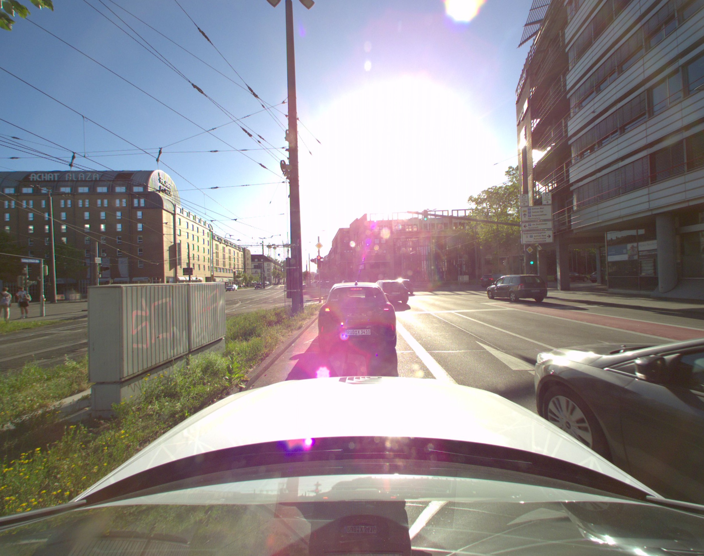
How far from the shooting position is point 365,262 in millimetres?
75979

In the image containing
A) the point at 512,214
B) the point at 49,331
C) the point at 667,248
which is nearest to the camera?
the point at 49,331

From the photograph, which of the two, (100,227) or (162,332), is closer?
(162,332)

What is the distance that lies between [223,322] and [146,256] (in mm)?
70627

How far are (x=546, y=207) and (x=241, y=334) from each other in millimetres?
22723

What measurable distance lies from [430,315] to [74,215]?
82863 mm

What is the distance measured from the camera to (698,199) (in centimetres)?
1131

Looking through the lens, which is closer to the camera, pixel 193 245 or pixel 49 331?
pixel 49 331

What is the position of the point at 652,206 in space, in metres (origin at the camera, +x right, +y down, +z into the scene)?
(14.66, -3.42, 13.07)

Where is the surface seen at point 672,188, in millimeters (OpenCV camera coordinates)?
(14635, -4046, 12230)

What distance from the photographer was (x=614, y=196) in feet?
50.3

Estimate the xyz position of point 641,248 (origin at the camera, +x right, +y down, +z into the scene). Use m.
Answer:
(17.29, -1.70, 16.01)

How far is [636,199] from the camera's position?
13849mm

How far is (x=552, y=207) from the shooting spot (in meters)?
19.8

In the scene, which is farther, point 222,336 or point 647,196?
point 647,196

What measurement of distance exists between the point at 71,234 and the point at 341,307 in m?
83.1

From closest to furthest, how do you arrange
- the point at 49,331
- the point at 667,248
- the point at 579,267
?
the point at 49,331 → the point at 667,248 → the point at 579,267

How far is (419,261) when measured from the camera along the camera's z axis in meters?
71.7

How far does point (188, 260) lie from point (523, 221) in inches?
2706

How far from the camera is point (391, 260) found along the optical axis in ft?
245

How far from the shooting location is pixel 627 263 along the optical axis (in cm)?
1704

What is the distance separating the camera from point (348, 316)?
17.5ft

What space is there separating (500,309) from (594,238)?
17522 mm
